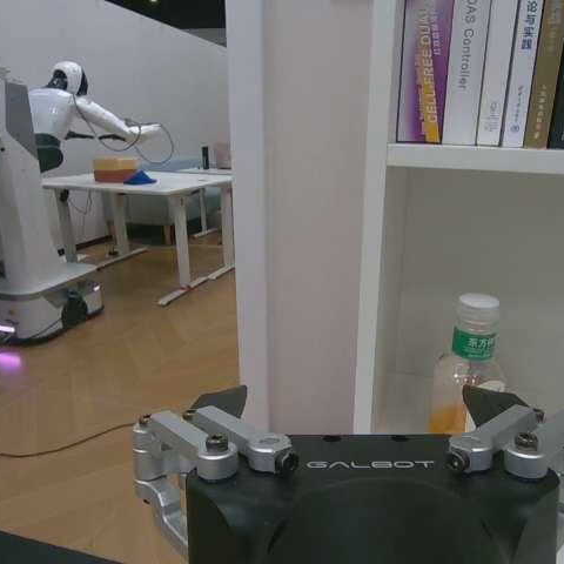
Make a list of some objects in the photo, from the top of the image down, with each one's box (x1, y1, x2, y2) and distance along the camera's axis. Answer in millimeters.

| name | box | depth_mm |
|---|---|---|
| book | [443, 0, 492, 146] | 402 |
| book | [397, 0, 454, 143] | 407 |
| book | [477, 0, 518, 146] | 395 |
| book | [502, 0, 544, 148] | 383 |
| brown box | [93, 157, 137, 183] | 2896 |
| blue object | [123, 170, 156, 186] | 2988 |
| white table | [42, 172, 234, 306] | 2946 |
| plastic beverage bottle | [429, 294, 505, 435] | 451 |

